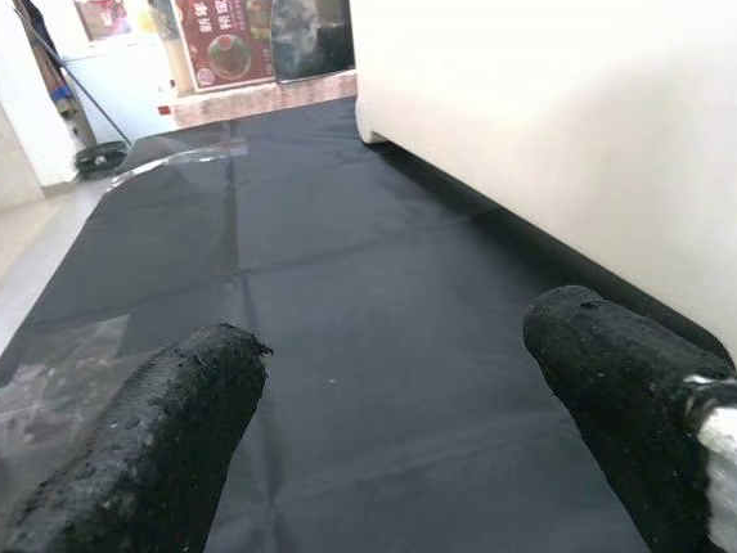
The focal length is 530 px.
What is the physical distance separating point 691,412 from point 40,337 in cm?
34.9

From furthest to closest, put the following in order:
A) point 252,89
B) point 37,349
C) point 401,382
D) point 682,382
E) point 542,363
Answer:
point 252,89 → point 37,349 → point 401,382 → point 542,363 → point 682,382

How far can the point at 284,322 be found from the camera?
0.293m

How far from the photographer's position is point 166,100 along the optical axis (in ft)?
3.652

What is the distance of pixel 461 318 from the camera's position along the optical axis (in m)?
0.274

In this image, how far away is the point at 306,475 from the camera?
0.201m

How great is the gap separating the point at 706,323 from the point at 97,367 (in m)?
0.290

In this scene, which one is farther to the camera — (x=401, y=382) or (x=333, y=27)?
(x=333, y=27)

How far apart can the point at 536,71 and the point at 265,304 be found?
0.199 meters

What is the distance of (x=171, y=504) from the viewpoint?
65 millimetres

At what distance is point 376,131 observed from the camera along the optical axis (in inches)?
21.43

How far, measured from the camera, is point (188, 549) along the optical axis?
69 mm

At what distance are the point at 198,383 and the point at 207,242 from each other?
1.120 ft

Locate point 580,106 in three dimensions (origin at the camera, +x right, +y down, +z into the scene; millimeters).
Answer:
(105, -84, 256)

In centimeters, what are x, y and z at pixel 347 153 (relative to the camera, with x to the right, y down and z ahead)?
(-2.2, -13.0, 55.6)

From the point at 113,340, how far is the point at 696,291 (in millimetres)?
294

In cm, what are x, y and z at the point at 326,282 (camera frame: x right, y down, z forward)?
(-2.6, 0.4, 32.4)

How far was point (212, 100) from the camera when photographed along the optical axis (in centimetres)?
111.0

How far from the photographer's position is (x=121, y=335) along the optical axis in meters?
0.305

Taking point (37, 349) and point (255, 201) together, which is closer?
point (37, 349)

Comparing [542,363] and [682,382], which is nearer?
[682,382]

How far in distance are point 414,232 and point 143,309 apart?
0.184m

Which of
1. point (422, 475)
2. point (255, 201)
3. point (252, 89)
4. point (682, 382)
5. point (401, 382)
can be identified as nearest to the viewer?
point (682, 382)
